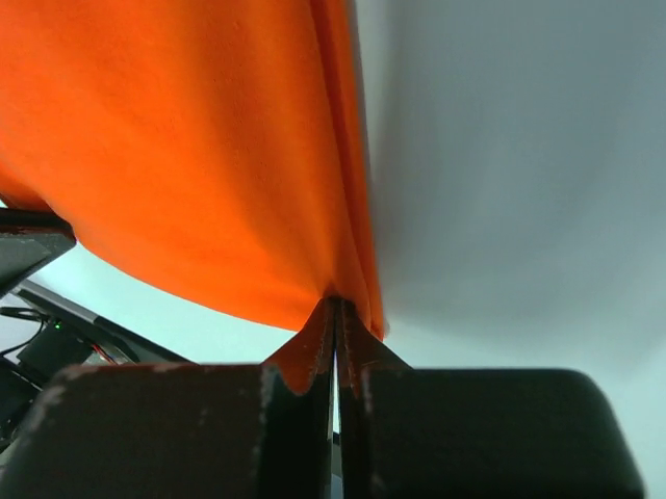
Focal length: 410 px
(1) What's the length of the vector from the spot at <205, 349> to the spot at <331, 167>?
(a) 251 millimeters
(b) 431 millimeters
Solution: a
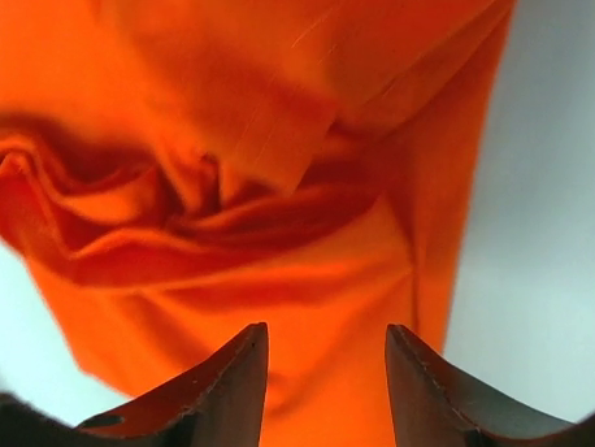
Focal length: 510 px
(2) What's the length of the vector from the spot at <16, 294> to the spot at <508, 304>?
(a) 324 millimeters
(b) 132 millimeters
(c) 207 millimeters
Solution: a
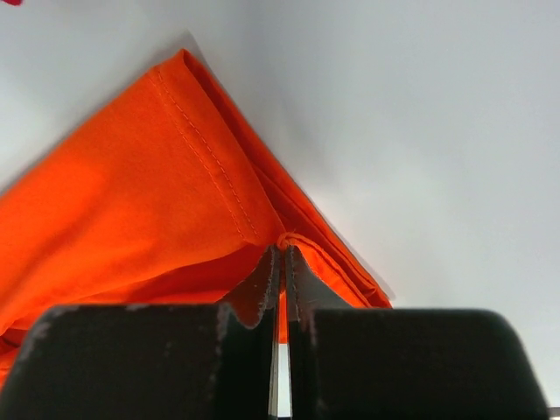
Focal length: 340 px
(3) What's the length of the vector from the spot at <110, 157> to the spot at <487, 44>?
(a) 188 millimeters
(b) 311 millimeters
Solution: a
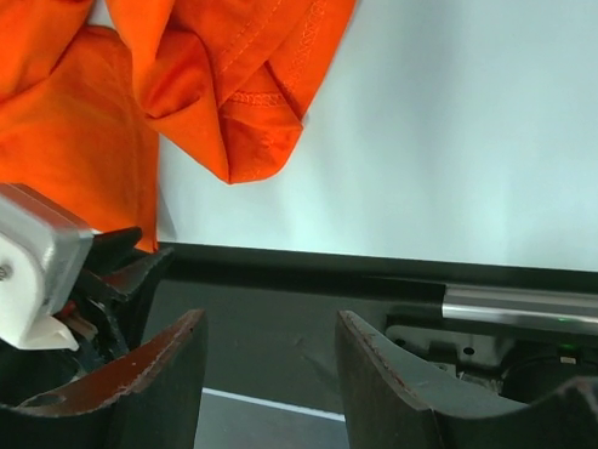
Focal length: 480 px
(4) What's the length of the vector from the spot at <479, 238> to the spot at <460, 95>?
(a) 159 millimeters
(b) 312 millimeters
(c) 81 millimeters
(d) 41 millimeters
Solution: c
